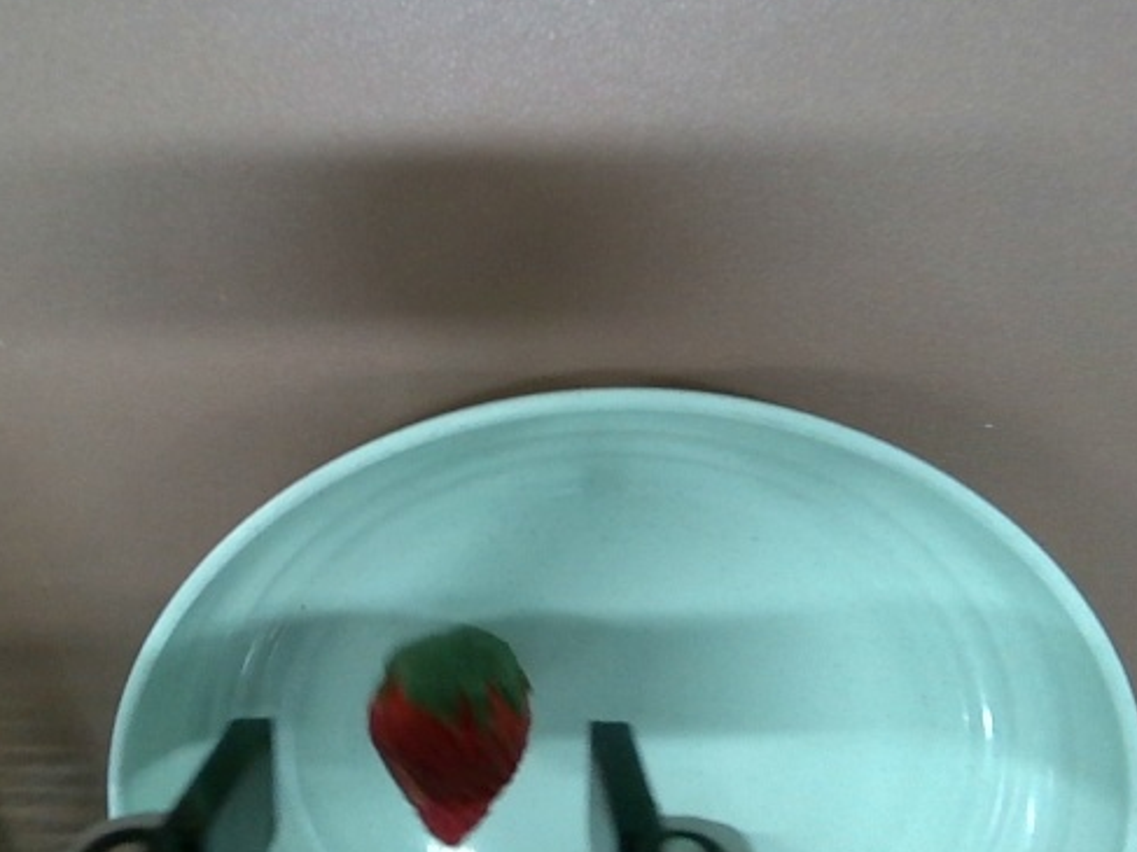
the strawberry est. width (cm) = 3.2
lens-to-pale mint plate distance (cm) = 18.1
